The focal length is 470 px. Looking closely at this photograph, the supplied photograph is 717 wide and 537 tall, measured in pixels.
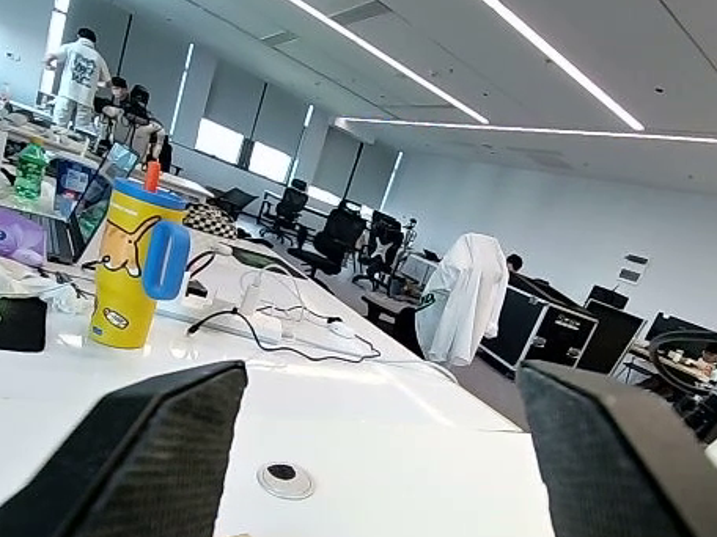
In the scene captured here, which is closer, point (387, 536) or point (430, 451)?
point (387, 536)

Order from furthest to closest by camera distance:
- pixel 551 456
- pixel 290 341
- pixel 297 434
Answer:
pixel 290 341, pixel 297 434, pixel 551 456

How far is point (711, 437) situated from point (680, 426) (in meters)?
0.172

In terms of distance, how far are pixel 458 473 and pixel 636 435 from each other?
59.2 centimetres

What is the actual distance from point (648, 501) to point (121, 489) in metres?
0.065

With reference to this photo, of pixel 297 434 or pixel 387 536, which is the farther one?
pixel 297 434

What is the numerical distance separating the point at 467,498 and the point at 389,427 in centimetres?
15.8

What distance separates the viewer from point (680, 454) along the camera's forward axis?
5.7 cm

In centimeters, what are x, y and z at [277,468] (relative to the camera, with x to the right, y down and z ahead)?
(-8.2, 20.2, 45.9)

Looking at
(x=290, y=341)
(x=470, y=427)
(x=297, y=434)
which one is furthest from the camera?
(x=290, y=341)

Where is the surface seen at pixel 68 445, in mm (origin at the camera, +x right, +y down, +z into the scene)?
(-38, 23, 62)

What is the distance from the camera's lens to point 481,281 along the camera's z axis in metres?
2.213

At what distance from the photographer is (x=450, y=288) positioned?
7.149 feet

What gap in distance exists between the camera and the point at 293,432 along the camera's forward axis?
54.9cm

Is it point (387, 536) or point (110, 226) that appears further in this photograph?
point (110, 226)

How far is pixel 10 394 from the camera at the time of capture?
45.0cm

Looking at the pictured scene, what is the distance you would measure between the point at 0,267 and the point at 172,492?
0.757 metres

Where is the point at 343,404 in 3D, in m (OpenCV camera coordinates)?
(-0.023, 0.205, 0.694)

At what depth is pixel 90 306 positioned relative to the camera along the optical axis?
71.1cm

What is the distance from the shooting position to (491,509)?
52.6cm

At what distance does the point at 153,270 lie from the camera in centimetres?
60.9

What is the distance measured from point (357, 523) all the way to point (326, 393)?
0.306m

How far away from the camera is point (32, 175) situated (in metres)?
1.315
